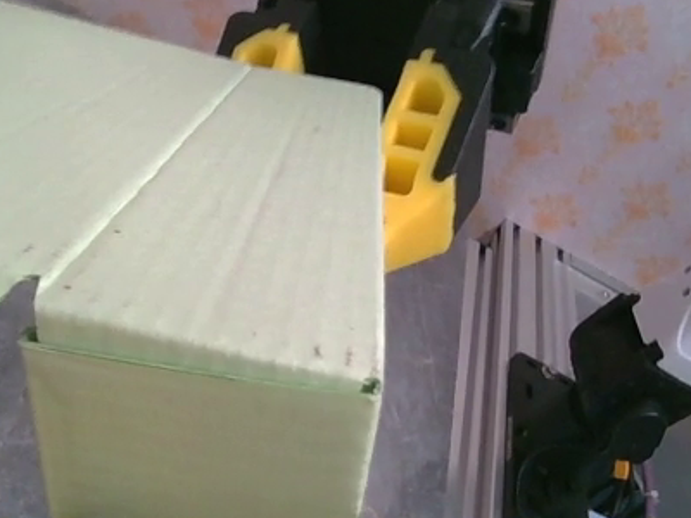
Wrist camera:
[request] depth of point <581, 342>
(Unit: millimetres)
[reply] 490
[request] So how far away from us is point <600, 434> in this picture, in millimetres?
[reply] 461
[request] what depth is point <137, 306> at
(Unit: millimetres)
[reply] 71
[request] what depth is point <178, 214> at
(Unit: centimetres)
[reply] 9.4
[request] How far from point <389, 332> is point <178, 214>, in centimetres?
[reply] 48.0
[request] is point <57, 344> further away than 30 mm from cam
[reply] Yes
